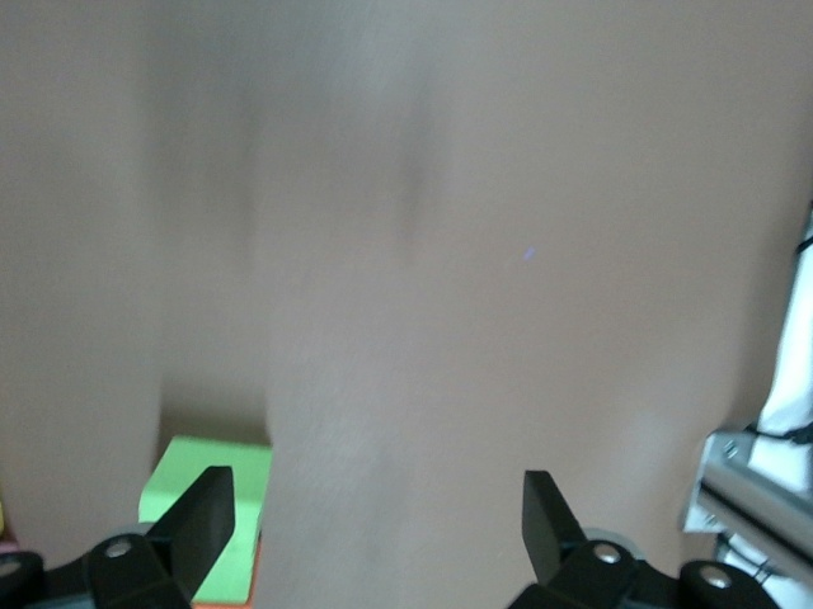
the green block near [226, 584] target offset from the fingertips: 8 centimetres to the left, 9 centimetres down, 8 centimetres forward
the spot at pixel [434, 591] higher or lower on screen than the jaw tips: lower
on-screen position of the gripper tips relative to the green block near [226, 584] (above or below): above
